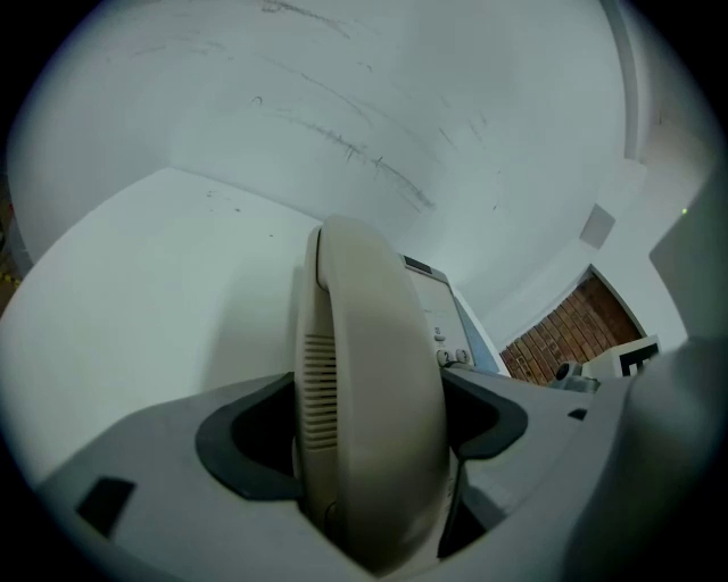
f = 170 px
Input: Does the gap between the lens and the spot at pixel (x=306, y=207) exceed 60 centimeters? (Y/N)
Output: N
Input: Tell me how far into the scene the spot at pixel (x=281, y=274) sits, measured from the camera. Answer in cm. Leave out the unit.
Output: 16.4
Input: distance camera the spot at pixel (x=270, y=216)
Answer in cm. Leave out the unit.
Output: 21.6
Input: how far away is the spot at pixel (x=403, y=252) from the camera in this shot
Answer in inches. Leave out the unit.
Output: 16.0
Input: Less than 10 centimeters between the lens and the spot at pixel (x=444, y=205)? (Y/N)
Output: N
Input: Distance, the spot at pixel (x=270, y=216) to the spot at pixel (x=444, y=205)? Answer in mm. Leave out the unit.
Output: 338
